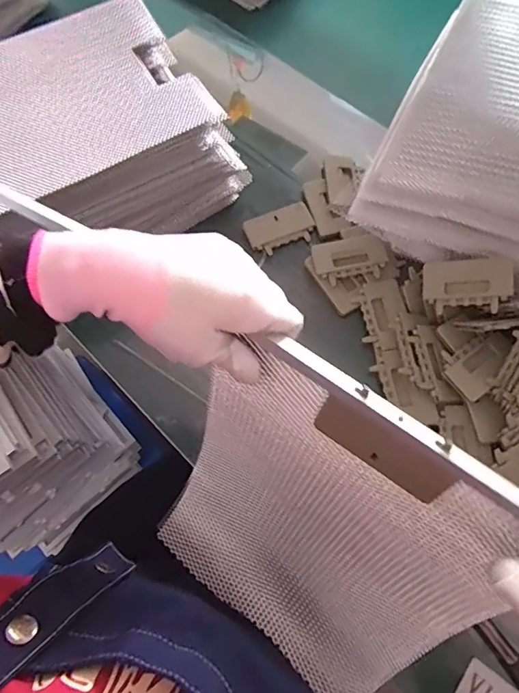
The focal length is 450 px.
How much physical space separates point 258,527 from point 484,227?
0.392 m

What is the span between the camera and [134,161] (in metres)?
0.448

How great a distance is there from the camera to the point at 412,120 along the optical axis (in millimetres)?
504

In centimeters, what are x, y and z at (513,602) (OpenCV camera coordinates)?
(12.5, 12.6, 22.3)

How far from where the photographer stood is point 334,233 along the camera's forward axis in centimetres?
57.8

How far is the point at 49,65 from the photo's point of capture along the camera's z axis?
0.563 m

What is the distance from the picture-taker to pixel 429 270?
0.501 m

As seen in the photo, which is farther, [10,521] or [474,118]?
[10,521]

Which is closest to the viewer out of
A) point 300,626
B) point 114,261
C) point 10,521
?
point 114,261

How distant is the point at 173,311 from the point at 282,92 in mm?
1704

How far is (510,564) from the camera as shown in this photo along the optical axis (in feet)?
0.750

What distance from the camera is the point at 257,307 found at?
262 mm

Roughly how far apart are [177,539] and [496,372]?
0.377 metres

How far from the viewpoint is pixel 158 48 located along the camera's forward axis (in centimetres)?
53.9

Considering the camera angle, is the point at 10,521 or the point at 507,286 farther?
the point at 10,521

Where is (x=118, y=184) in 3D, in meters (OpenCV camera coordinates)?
(-0.143, -0.165, 0.462)

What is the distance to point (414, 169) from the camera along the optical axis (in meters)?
0.487

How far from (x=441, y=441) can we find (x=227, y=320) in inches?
5.39

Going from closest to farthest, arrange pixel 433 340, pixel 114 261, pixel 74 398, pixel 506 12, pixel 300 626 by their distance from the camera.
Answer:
pixel 114 261
pixel 300 626
pixel 433 340
pixel 506 12
pixel 74 398

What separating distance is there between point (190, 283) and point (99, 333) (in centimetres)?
47.4

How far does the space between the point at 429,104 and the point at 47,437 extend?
59.6cm

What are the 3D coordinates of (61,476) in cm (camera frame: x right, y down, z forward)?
(-29.3, 19.1, 67.1)

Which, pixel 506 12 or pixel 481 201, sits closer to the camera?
pixel 481 201
